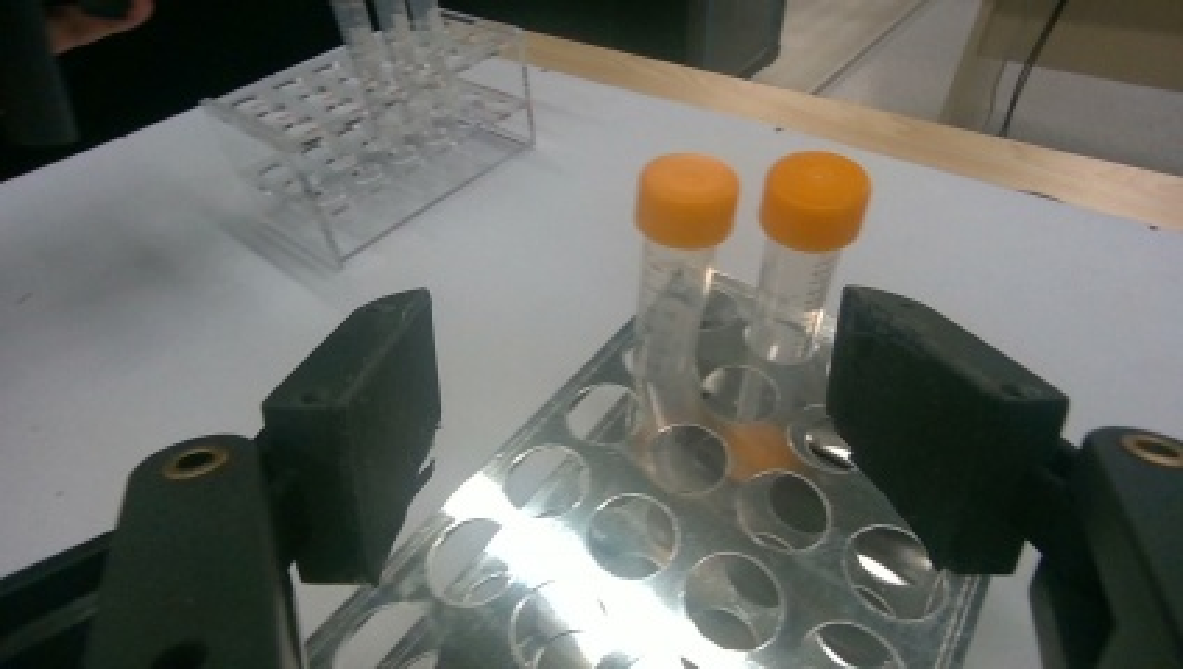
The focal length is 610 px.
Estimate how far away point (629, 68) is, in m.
0.524
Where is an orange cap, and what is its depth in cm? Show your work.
Location: (687, 196)
Edge pixels: (637, 200), (735, 200)
Apparent size = 735 - 637 = 98 px
True size ≈ 1.9 cm
Depth = focal length · true size / apparent size = 610 · 1.9 / 98 = 11.8 cm
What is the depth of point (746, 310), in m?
0.173
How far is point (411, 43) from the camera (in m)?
0.351
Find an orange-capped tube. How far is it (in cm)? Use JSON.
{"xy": [818, 185], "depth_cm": 12.1}
